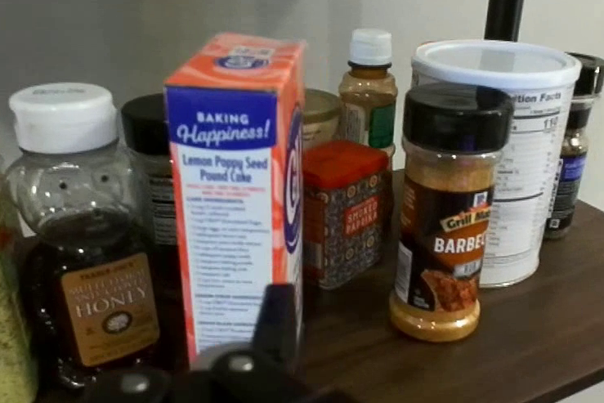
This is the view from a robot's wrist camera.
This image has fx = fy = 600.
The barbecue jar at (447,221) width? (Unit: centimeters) about 5 cm
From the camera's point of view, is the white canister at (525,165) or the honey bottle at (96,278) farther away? the white canister
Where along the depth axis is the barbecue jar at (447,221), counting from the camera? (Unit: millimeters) about 310 mm
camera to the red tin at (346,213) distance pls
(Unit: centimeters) about 37 cm
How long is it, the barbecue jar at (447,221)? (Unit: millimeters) about 144 mm
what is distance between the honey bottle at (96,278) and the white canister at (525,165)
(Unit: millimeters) about 244 mm
